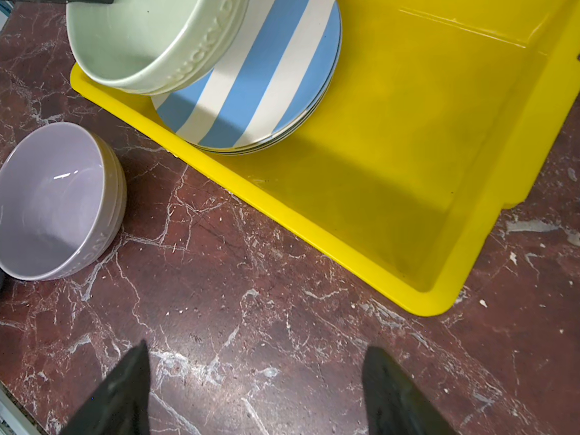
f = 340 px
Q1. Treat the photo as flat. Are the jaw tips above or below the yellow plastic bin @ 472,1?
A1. below

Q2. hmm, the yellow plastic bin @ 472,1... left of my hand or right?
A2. right

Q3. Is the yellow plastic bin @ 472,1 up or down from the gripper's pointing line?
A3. up

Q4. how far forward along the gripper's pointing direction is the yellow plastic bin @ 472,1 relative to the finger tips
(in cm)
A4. 25.0 cm

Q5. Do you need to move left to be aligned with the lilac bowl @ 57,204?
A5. yep

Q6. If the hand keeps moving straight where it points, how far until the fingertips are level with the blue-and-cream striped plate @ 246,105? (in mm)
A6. 255 mm

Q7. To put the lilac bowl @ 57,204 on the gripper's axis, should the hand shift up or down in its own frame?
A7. down

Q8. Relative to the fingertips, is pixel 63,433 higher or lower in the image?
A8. lower

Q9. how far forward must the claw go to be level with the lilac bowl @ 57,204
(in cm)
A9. 30.6 cm

